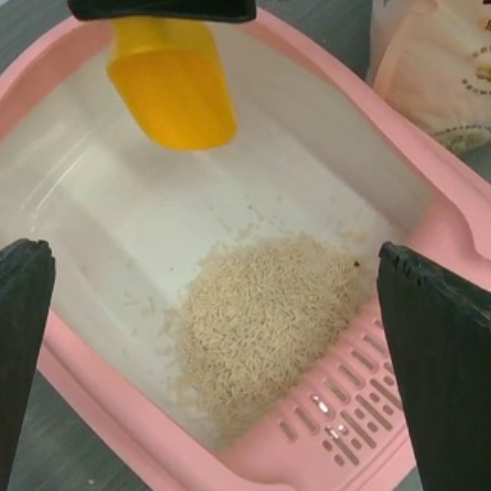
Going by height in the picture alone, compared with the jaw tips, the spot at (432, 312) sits lower.
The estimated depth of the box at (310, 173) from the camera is 49.7 cm.
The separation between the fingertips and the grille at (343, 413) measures 23.4 cm.
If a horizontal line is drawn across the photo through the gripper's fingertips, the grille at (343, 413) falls below it.
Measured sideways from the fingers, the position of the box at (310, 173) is 7.4 cm to the right.
